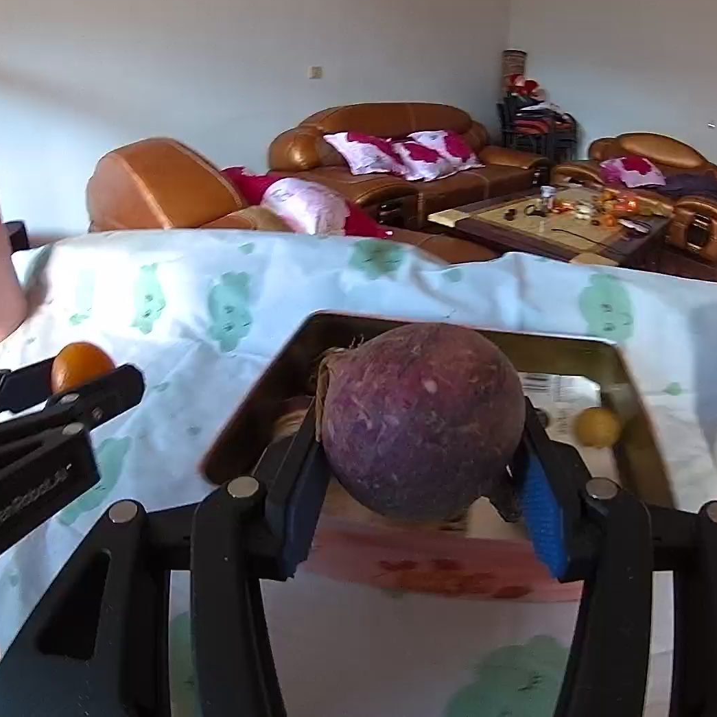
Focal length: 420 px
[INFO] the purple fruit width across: 5 cm
